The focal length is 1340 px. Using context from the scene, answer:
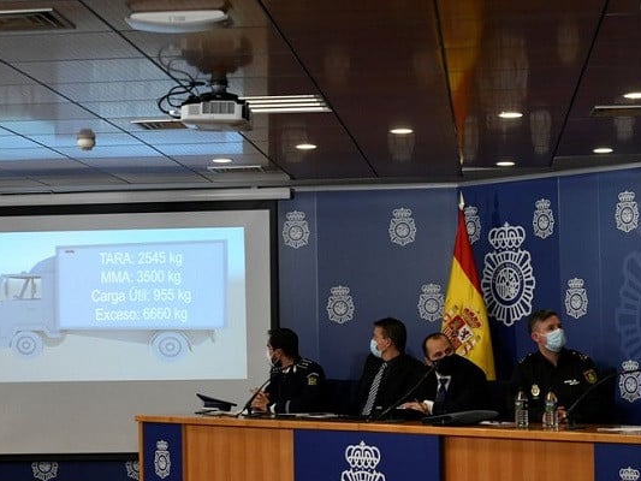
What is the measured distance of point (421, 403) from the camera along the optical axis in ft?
26.8

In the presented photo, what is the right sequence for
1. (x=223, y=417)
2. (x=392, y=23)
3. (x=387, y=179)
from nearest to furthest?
(x=392, y=23) → (x=223, y=417) → (x=387, y=179)

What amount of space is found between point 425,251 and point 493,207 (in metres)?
0.72

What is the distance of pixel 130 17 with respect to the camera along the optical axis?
538 cm

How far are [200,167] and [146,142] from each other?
142 cm

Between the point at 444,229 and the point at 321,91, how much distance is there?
419cm

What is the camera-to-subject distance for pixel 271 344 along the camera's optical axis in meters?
9.43

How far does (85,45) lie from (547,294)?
528 centimetres

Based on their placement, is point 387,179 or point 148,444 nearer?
point 148,444

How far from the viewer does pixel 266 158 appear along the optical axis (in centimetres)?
967

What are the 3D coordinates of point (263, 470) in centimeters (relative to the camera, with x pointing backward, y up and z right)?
(-814, -139, -34)

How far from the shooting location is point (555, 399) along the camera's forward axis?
7.26 meters

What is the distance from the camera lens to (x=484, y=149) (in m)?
9.09

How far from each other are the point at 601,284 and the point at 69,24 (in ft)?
17.9

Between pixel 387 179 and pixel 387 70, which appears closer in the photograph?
pixel 387 70

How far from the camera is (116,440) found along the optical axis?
37.4ft

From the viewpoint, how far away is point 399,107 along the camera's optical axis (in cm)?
748

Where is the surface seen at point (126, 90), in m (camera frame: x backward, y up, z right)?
(-7.04, 0.78, -1.01)

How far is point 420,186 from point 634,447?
193 inches

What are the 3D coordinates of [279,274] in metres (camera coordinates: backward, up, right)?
(-11.29, -0.29, -0.34)

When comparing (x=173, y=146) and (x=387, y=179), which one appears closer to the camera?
(x=173, y=146)

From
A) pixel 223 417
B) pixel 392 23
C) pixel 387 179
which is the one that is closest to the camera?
pixel 392 23

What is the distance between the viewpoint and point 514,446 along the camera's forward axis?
23.2 feet
